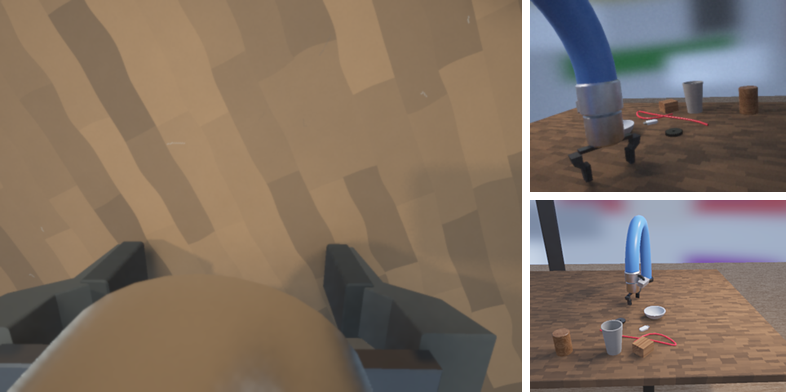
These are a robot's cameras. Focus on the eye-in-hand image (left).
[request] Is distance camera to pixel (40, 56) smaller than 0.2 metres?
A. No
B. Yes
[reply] B.
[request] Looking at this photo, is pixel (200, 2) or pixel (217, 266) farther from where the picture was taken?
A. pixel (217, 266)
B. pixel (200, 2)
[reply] A.
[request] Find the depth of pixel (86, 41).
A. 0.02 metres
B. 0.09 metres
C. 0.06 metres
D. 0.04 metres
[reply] B.
